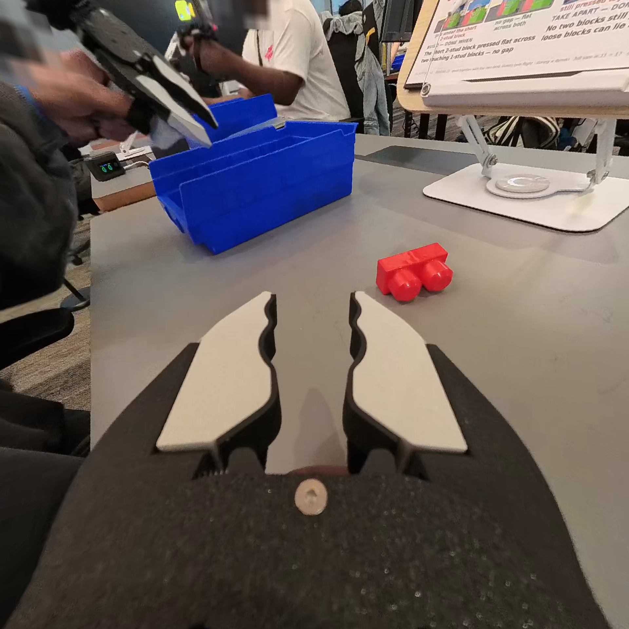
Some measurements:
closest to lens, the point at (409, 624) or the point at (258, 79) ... The point at (409, 624)
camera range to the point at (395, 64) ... 229.4 centimetres
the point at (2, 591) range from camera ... 14.7 centimetres
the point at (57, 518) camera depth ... 5.0 centimetres
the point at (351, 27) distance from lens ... 119.6 centimetres
